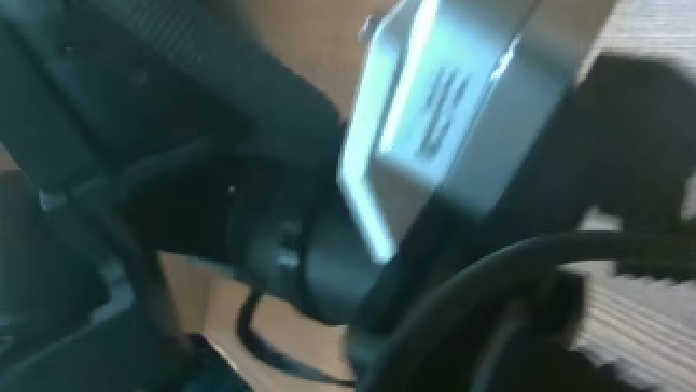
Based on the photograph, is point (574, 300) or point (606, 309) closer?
point (574, 300)

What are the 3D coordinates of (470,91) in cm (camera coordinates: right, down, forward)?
(1.9, -1.6, 10.6)

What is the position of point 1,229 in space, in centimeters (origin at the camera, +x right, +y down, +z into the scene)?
(-9.8, 0.9, 19.4)

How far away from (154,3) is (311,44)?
0.64m

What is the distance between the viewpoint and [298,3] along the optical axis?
0.80 meters

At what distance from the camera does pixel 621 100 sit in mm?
164

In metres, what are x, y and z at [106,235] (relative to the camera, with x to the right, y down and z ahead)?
(-0.064, 0.011, 0.183)

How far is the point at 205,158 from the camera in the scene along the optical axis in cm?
17.9

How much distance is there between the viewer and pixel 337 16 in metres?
0.73

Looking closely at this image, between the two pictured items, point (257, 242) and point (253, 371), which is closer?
point (257, 242)

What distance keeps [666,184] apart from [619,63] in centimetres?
3.1

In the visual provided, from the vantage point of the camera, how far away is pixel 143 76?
15.9 centimetres

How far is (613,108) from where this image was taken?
0.537 ft

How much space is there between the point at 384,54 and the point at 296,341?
70.0 centimetres

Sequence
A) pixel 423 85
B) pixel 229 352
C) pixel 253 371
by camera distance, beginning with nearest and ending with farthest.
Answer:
pixel 423 85 < pixel 253 371 < pixel 229 352

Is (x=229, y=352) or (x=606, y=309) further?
(x=229, y=352)

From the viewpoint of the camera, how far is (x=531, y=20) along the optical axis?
9.7 cm

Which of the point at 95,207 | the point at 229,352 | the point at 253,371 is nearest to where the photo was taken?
the point at 95,207

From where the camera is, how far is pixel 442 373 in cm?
15.9

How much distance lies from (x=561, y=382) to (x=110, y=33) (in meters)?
0.12

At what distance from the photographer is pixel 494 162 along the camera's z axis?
0.12m

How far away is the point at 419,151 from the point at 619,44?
0.36m

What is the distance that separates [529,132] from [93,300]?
0.13 meters
